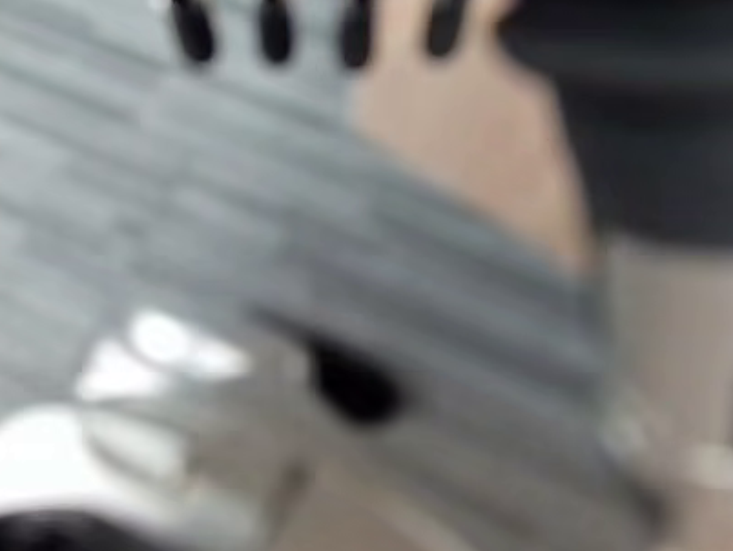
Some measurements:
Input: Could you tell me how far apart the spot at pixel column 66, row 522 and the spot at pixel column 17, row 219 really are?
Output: Straight line: 54.9 centimetres.
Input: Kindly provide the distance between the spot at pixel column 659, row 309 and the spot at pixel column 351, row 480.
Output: Roughly 14.1 centimetres in a straight line.
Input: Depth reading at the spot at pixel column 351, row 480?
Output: 23.3 centimetres or so.
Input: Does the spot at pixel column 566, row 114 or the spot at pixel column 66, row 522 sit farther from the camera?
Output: The spot at pixel column 66, row 522 is further away.
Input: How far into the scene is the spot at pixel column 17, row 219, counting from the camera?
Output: Somewhere near 63.1 centimetres.
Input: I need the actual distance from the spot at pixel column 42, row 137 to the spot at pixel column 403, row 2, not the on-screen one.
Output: ~50.1 centimetres
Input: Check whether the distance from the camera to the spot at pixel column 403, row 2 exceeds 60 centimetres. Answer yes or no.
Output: No.
